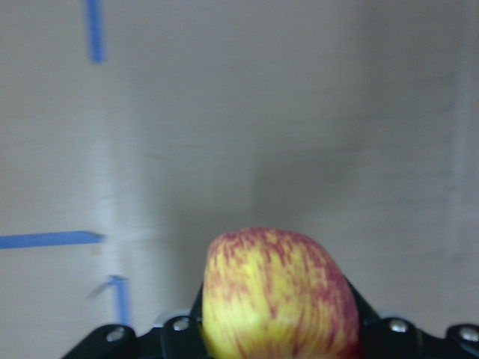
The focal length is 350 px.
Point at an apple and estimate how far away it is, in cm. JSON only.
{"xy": [278, 299], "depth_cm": 10.8}
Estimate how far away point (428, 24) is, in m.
0.214
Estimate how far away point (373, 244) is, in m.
0.245
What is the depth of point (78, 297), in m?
0.265
